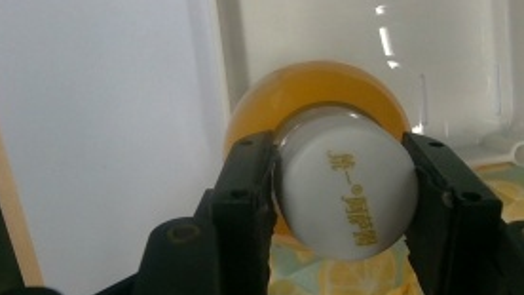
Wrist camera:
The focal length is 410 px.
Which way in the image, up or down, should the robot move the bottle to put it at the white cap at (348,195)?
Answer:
Down
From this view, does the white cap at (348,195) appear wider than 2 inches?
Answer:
No
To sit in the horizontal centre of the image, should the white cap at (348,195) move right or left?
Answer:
Left
